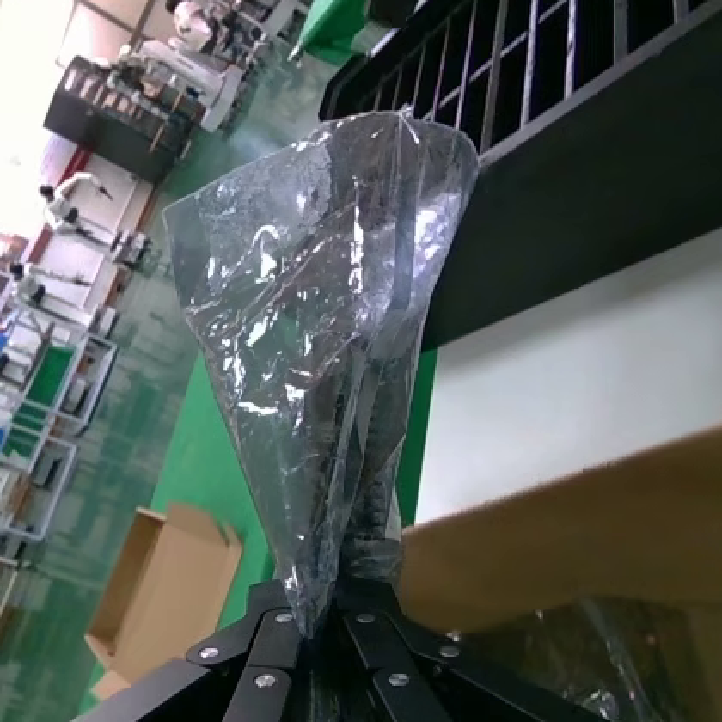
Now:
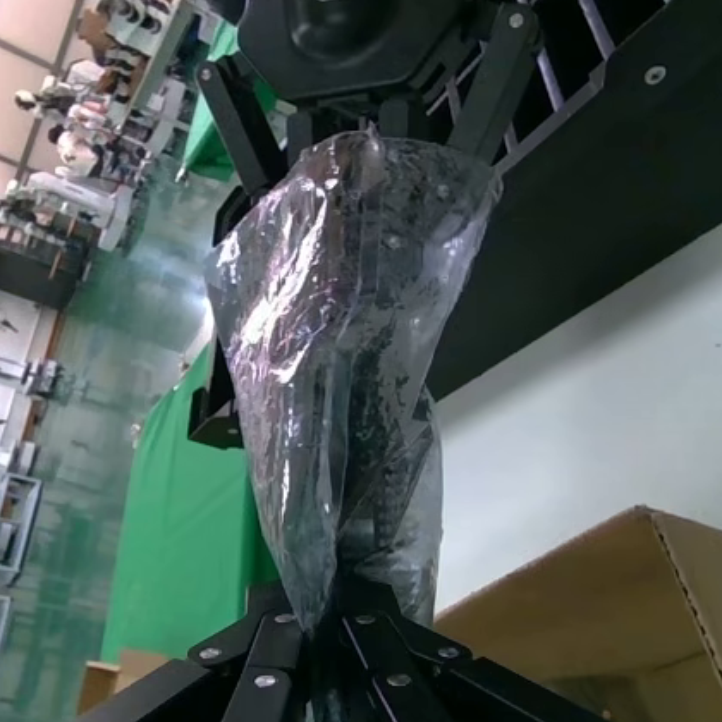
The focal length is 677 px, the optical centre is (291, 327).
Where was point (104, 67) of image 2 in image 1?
out of view
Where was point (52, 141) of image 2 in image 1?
[169, 10]
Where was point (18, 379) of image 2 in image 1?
[107, 245]
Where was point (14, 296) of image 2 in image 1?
[113, 164]
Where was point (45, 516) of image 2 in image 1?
[117, 379]
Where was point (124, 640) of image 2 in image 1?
[173, 494]
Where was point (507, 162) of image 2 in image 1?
[674, 30]
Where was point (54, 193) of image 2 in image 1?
[164, 64]
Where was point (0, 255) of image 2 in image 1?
[105, 121]
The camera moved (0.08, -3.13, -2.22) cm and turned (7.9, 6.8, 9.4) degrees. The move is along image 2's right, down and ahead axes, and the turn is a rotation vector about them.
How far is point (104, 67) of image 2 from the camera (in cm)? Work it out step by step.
In image 1: out of view, so can't triangulate
Depth by eye ≈ 483.5 cm
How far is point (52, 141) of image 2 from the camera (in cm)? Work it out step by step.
In image 1: (169, 10)
Lens distortion: small
Corrected for the turn = (169, 10) rotated by (-7.9, -6.8, -9.4) degrees = (50, 139)
Shift in x = 50 - 52 = -2 px, too small to triangulate
Depth by eye ≈ 706.8 cm
